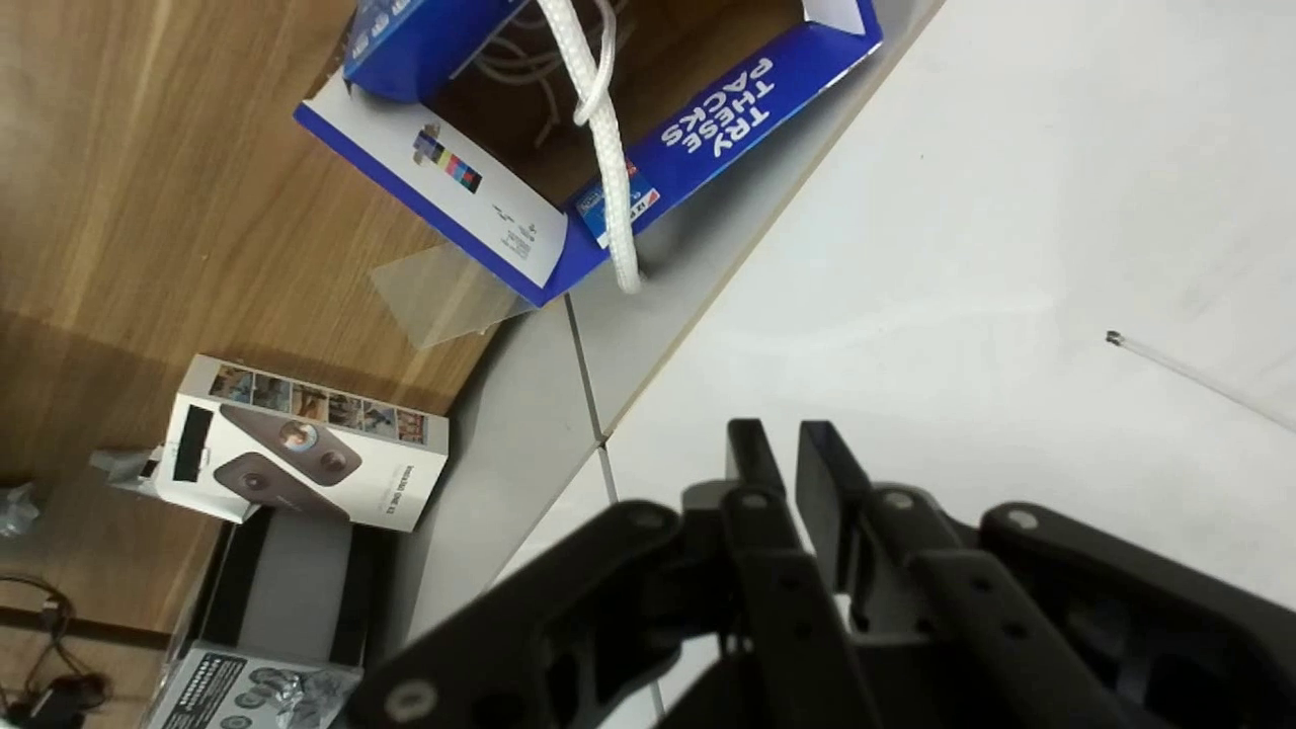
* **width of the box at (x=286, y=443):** 12.1 cm
